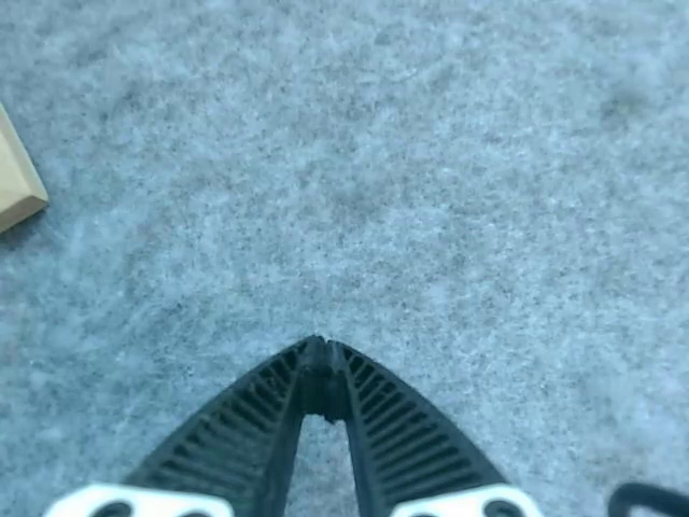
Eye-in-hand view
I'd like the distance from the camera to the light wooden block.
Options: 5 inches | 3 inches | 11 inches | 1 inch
5 inches

